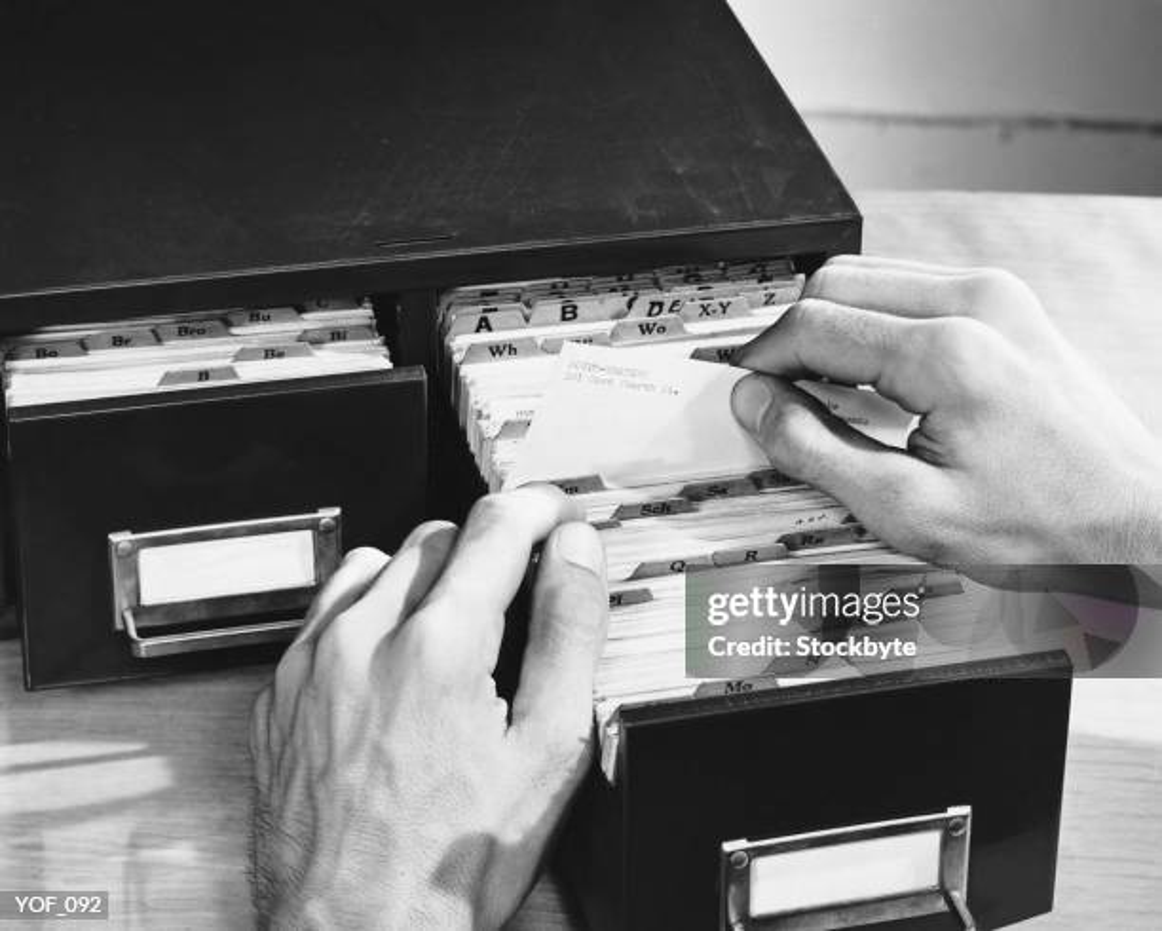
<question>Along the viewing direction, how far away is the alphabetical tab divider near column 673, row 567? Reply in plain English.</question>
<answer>Close to 92.3cm.</answer>
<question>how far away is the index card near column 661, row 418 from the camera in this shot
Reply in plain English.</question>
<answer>Roughly 96.7cm from the viewpoint.</answer>
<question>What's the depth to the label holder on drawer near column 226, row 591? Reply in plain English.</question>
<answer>Somewhere near 100.0cm.</answer>
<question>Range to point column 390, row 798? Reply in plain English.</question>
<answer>Approximately 88.9cm.</answer>
